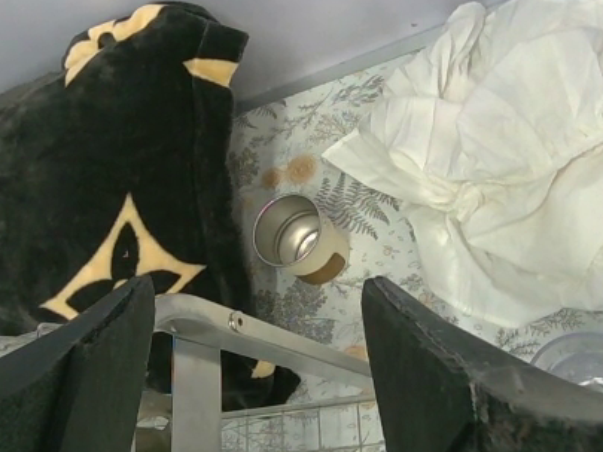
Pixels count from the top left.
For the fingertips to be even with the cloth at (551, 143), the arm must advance 27 centimeters.
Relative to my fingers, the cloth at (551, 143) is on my right.
